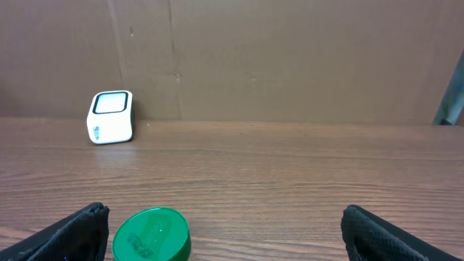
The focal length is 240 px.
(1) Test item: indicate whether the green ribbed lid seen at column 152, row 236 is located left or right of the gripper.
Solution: left
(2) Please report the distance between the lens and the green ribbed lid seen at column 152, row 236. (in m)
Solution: 0.206
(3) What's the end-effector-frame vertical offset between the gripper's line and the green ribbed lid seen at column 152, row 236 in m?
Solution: 0.101 down
